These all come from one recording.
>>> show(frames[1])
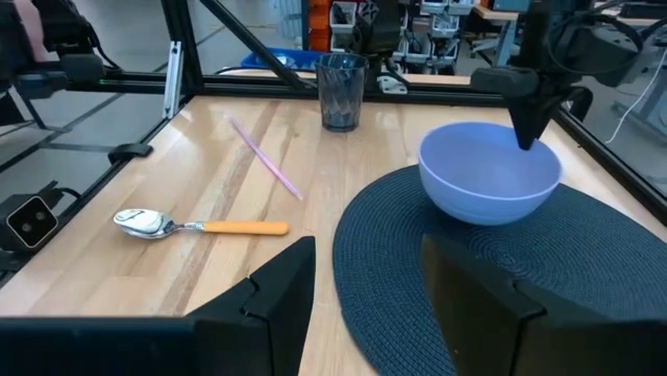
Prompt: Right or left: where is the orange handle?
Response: left

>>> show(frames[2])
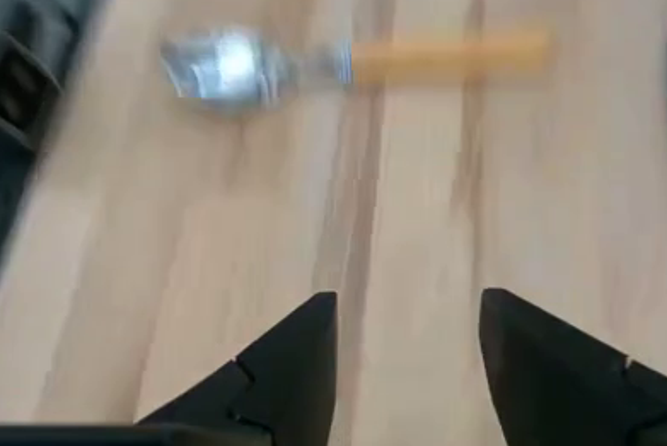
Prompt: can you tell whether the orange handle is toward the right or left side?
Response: right

